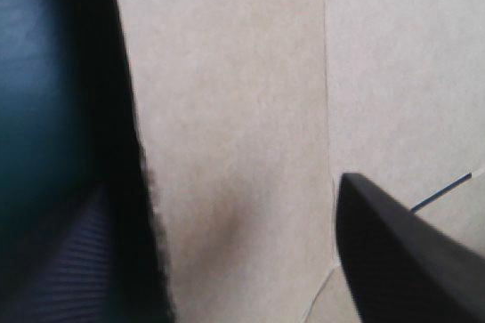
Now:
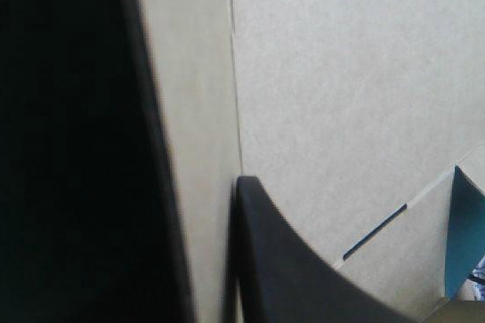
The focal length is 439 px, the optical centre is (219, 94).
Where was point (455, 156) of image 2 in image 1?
out of view
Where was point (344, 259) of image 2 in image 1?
hidden
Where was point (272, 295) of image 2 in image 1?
on the gripper
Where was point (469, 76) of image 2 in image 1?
out of view
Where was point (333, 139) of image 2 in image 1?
[405, 96]
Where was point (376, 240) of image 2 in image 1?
[442, 202]
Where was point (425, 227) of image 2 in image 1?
out of view
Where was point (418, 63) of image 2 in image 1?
out of view
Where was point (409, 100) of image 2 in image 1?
[476, 72]
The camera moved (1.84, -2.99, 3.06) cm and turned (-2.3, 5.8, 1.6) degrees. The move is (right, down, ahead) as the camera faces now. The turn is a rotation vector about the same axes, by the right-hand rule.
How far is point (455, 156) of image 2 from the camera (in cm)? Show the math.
In image 1: out of view, so can't triangulate
Estimated depth ~ 28.8 cm
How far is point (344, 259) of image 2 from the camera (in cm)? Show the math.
In image 1: hidden, so can't triangulate
Estimated depth ~ 21.9 cm
